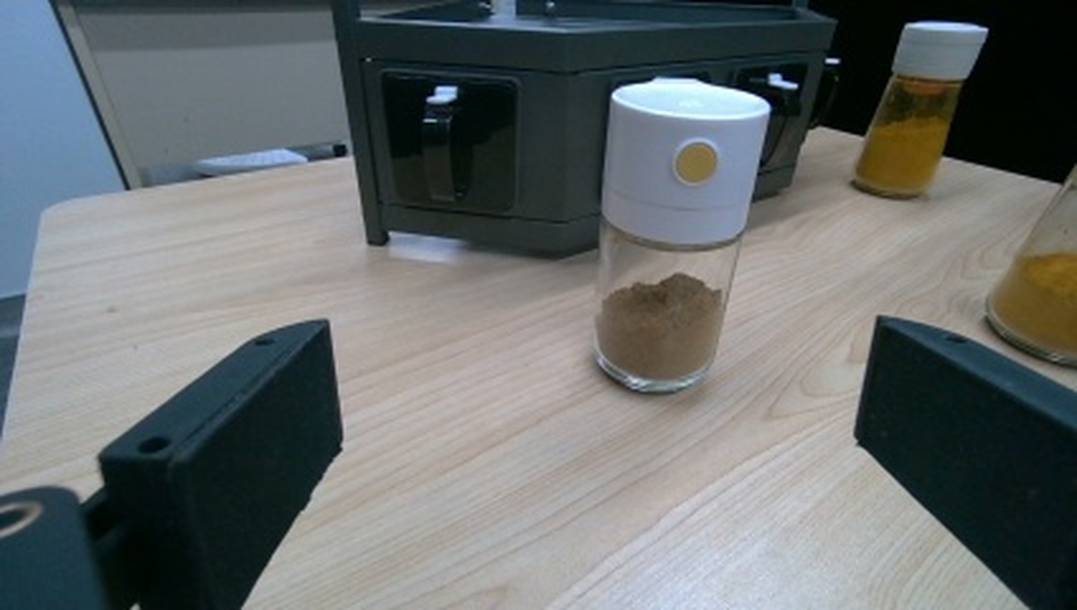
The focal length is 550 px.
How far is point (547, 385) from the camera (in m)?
0.269
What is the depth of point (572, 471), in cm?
22.1
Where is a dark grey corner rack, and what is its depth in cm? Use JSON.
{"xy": [560, 115], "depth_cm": 34.2}
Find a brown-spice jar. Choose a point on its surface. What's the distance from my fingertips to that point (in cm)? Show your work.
Where the fingertips would meet: at (585, 342), depth: about 11.4 cm
Brown-spice jar: at (666, 242), depth: about 22.8 cm
Ahead = object depth - fingertip depth = 22.8 - 11.4 = 11.4 cm
Right of the fingertips: about 4.3 cm
Down from the fingertips: about -3.4 cm
Distance = sqrt(ahead^2 + right^2 + down^2) = sqrt(11.4^2 + 4.3^2 + (-3.4)^2) = 12.6 cm
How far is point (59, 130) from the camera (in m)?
1.212
